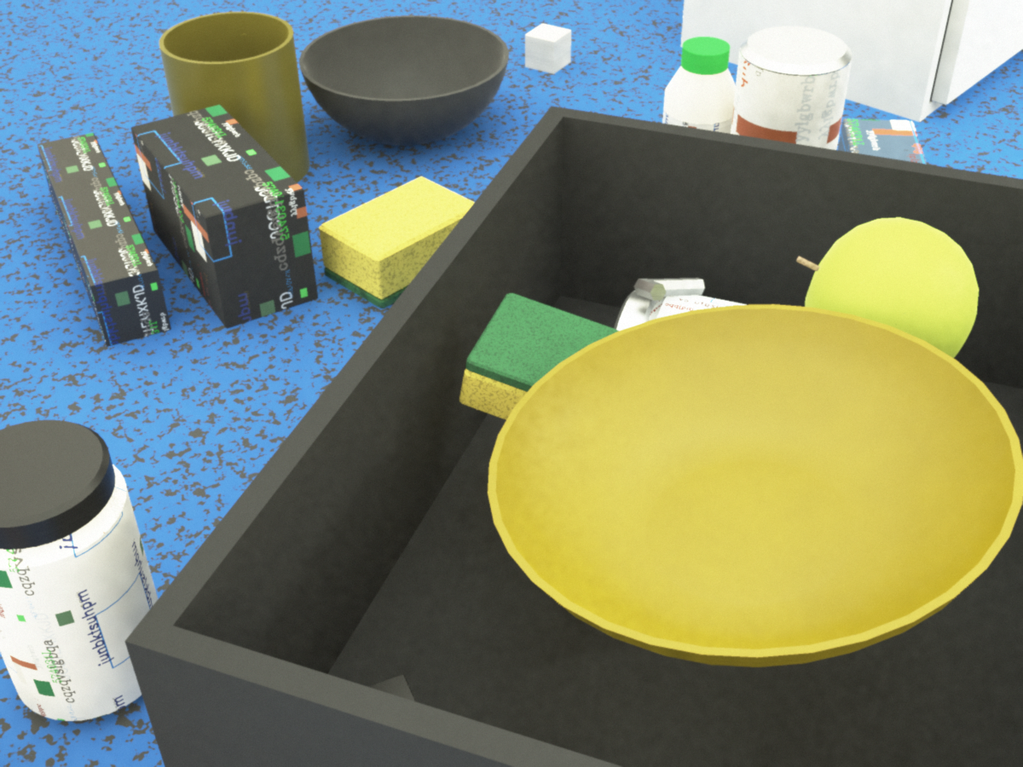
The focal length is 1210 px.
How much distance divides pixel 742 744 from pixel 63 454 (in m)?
0.285

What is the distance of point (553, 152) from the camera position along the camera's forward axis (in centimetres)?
65.5

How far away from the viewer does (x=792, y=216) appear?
0.644 m

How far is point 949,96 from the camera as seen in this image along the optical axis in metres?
0.906

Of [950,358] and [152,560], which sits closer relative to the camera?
[950,358]

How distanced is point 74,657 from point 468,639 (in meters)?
0.160

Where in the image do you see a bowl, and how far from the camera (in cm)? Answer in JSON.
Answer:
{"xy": [405, 73], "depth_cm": 95.0}

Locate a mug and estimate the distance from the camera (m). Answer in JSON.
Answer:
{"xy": [241, 83], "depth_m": 0.782}

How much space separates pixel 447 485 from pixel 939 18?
0.528m

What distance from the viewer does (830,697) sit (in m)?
0.498

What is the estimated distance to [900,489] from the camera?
0.459 meters

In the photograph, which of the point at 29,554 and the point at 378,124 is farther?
the point at 378,124

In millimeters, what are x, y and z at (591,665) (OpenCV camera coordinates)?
(34, 119, 513)

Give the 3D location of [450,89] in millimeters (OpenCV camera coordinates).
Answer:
(-47, -227, 940)

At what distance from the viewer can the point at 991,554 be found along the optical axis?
1.256 ft

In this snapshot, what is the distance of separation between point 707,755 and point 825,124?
1.334ft

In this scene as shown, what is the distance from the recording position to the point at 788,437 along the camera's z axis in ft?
1.630

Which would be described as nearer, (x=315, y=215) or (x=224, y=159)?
(x=224, y=159)

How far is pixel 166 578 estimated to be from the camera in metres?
0.558
